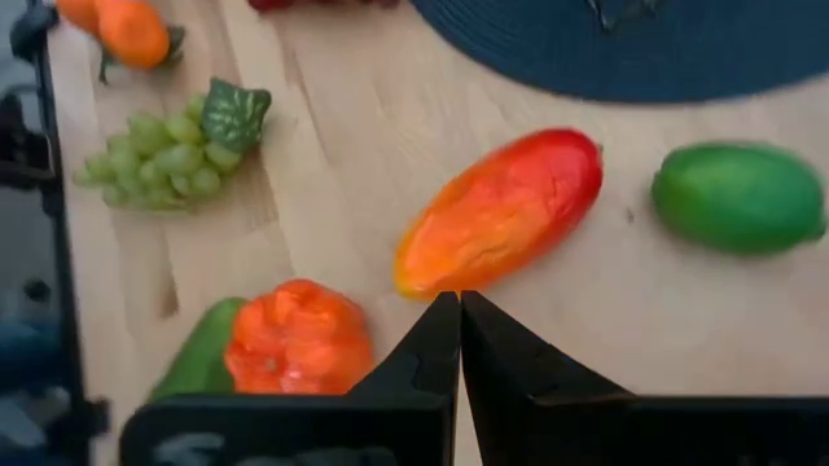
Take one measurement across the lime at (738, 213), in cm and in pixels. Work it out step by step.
Actual span: about 4.9 cm
Endpoints: (738, 143), (738, 254)
Span in the image = 254 - 143 = 111 px
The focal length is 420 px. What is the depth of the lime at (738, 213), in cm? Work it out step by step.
Depth = focal length * actual span / span in the image = 420 * 4.9 / 111 = 18.5 cm
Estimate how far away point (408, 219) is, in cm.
25.9
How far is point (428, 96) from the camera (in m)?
0.273
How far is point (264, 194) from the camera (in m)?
0.292
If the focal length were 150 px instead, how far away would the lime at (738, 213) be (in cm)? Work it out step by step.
Depth = focal length * actual span / span in the image = 150 * 4.9 / 111 = 6.6 cm
